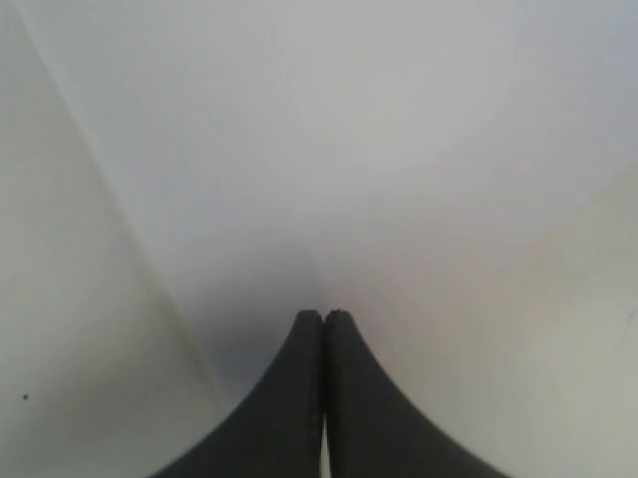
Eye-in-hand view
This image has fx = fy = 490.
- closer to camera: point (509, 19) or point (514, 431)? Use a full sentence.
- The nearer to the camera, of point (509, 19) and point (514, 431), is point (514, 431).
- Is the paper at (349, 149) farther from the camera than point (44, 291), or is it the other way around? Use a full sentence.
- Looking at the paper at (349, 149) and point (44, 291), the one further back is the paper at (349, 149).
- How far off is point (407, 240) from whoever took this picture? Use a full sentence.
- The distance from the camera to point (407, 240) is 15.0cm.
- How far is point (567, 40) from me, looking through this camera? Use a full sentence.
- In camera coordinates, point (567, 40) has a depth of 20.7cm.
